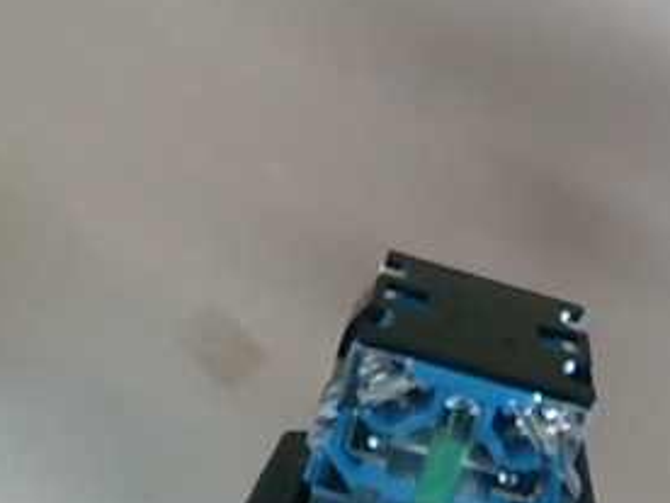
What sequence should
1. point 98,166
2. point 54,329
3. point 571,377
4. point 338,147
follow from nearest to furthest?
point 571,377, point 338,147, point 98,166, point 54,329

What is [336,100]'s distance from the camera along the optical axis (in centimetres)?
32.4

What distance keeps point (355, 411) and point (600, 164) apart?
0.19 meters

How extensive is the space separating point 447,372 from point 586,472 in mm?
29

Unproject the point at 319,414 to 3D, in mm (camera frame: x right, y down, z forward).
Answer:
(-2, 23, 138)

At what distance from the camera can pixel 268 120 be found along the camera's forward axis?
334 mm

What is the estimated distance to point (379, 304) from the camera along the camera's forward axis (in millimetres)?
148

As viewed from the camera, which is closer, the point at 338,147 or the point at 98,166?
the point at 338,147

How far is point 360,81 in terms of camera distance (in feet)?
1.05

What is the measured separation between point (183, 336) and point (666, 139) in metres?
0.19

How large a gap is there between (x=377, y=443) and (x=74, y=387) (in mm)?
280

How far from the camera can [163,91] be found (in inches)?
13.53

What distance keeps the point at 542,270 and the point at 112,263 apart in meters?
0.16

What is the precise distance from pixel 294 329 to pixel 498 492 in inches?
8.94

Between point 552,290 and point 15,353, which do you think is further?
point 15,353

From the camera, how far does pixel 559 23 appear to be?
11.49 inches

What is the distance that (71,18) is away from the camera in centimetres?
34.7

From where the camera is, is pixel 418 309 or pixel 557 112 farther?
pixel 557 112

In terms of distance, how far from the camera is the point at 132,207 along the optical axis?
361 mm

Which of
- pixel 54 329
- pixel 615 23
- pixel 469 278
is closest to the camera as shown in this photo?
pixel 469 278

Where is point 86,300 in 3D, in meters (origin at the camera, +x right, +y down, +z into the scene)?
(-0.092, 0.017, 0.379)

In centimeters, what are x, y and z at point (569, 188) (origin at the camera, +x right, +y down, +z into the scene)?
(7.8, -2.1, 30.7)

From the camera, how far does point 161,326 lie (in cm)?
37.2
